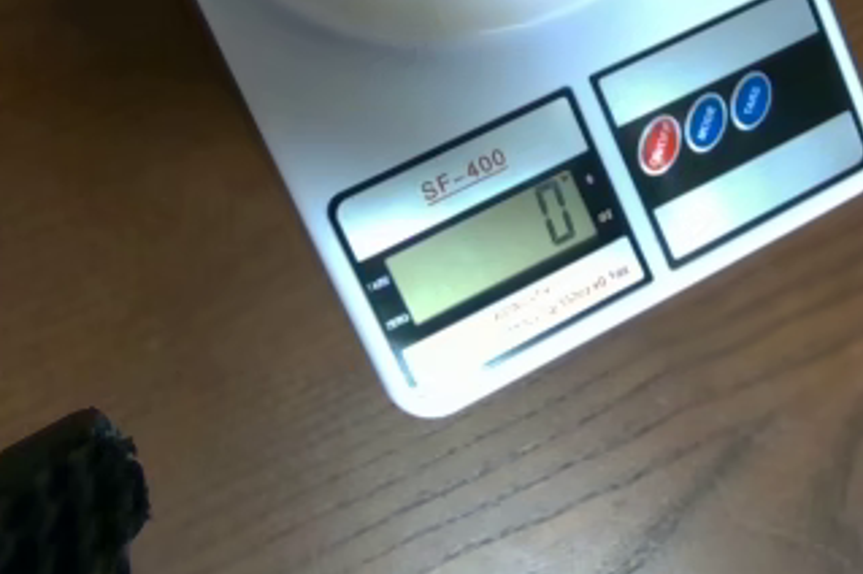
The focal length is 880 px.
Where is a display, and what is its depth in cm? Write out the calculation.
Pixel: (537, 223)
Endpoints: (402, 292), (584, 201)
Size in pixels = √((584 - 402)² + (292 - 201)²) = 203 px
Physical size ≈ 5.1 cm
Depth = focal length · physical size / size in pixels = 880 · 5.1 / 203 = 22.1 cm
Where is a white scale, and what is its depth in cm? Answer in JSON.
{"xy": [561, 109], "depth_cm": 22.6}
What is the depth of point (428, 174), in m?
0.218
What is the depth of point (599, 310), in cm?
22.9
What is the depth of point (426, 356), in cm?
21.9
